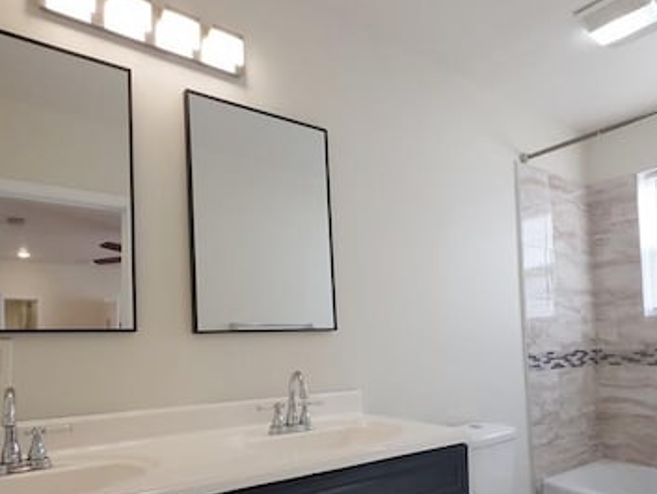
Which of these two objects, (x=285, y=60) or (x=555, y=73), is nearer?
(x=285, y=60)

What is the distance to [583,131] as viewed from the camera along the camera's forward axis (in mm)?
3033

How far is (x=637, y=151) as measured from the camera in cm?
288

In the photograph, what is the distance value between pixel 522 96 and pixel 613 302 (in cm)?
131

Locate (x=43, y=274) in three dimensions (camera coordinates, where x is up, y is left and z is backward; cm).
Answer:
(-8, 73, -127)

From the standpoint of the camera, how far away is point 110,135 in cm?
144

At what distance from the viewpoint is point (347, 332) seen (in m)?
1.78

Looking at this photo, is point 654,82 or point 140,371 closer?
point 140,371

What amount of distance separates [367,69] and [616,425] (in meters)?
2.39

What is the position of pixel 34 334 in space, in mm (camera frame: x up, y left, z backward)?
(-230, 739, -1231)

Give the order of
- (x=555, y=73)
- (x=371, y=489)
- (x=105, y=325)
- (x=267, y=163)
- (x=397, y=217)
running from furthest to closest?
(x=555, y=73)
(x=397, y=217)
(x=267, y=163)
(x=105, y=325)
(x=371, y=489)

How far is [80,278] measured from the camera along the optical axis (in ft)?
4.30

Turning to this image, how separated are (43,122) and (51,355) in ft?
1.99

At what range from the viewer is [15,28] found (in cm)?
138

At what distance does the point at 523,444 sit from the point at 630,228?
1440mm

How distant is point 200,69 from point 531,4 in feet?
4.18

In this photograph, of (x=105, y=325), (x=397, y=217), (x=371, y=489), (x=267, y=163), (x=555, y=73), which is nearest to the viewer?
(x=371, y=489)

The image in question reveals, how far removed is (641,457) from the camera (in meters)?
2.55

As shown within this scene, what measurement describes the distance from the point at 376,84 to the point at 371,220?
571 mm

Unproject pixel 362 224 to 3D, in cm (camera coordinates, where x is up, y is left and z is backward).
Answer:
(7, -13, -192)

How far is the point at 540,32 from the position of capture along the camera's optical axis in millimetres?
2160

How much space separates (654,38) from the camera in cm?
221

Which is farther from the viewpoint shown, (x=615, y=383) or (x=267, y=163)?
(x=615, y=383)
